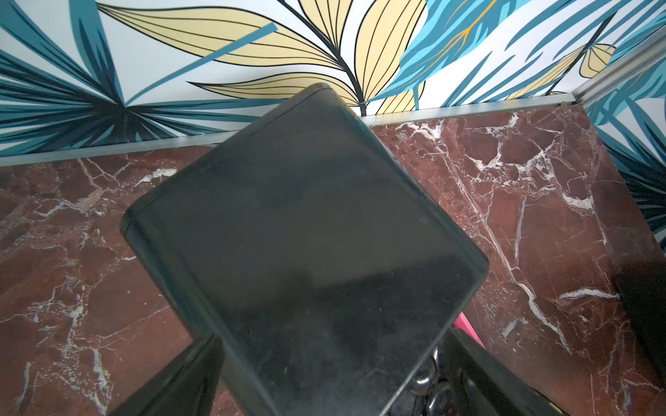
Left or right of the claw is the black case at 299,250? Reply in plain English.
Answer: The answer is left.
if the hand moves 0.03 m straight ahead, does it still fall short of the black case at 299,250
True or false?
Answer: true
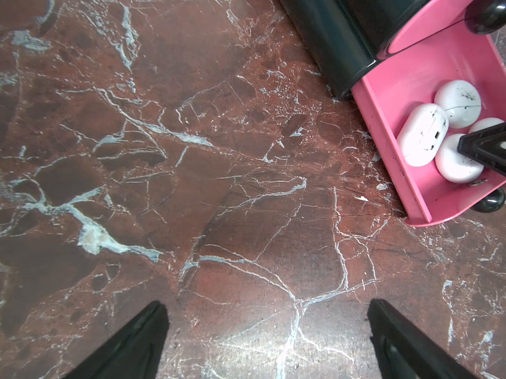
Left or right of the claw is the black round knob at 492,201? Reply in plain English.
Answer: The answer is right.
if the hand moves 0.27 m straight ahead, does it still fall short of the black round knob at 492,201
True or false?
Answer: false
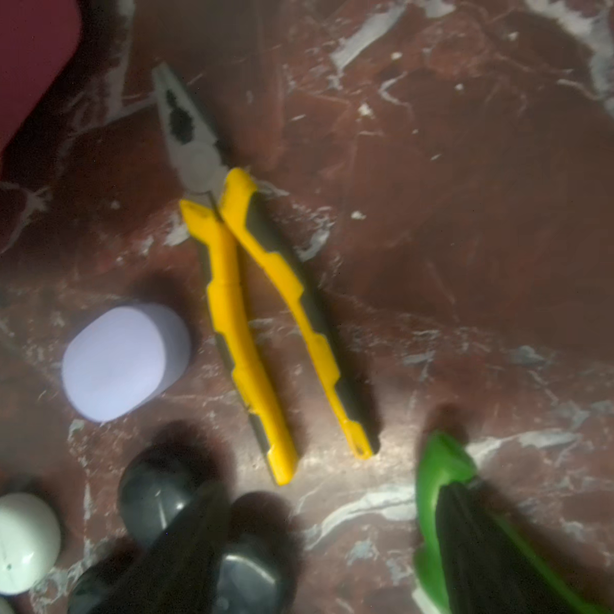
Left or right of the claw is the pliers at 223,212? Reply in plain English.
Answer: The answer is left.
if the hand moves 0.15 m straight ahead, does it still fall short of the pliers at 223,212
True or false?
Answer: false
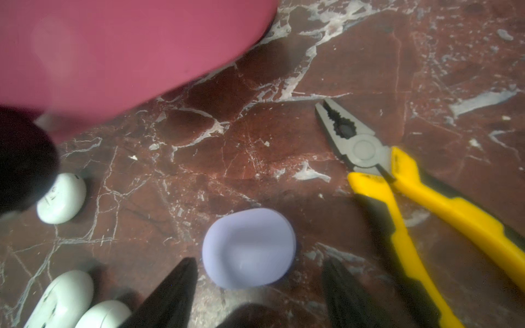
Left or right of the claw is the pliers at 383,167? Reply in plain English.
Answer: The answer is right.
if the hand moves 0.07 m straight ahead, does it still fall short of the pliers at 383,167
True or false?
Answer: false
